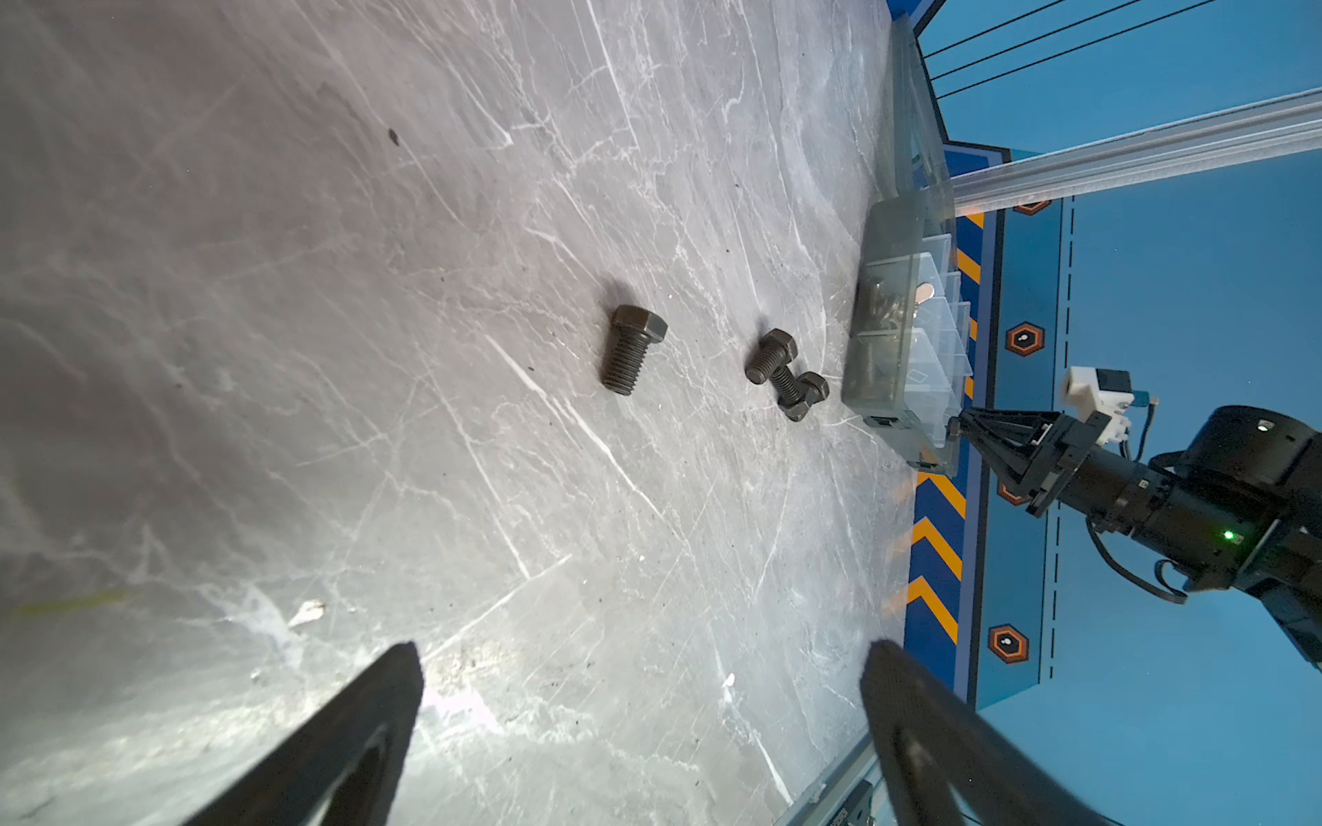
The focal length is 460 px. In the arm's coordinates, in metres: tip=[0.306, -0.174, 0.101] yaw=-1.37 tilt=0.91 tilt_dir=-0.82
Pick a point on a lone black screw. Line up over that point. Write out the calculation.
Lone black screw: pixel (634, 350)
Where the gripper would land: (439, 563)
Error right in the image ≈ 0.076 m
Error up in the image ≈ 0.068 m
Image right, in the arm's axes = (cos(yaw), sin(yaw)) = (cos(-1.37), sin(-1.37)) = (0.199, -0.980)
Image up, in the arm's axes = (-sin(yaw), cos(yaw)) = (0.980, 0.199)
Move = error right × image right + error up × image up = 0.076 × (0.199, -0.980) + 0.068 × (0.980, 0.199) = (0.082, -0.061) m
New position = tip + move = (0.306, -0.174) + (0.082, -0.061) = (0.388, -0.235) m
Distance to move = √(0.082² + (-0.061)²) = 0.102 m
Lined up already (within 0.02 m)? 0.102 ≥ 0.02, so no
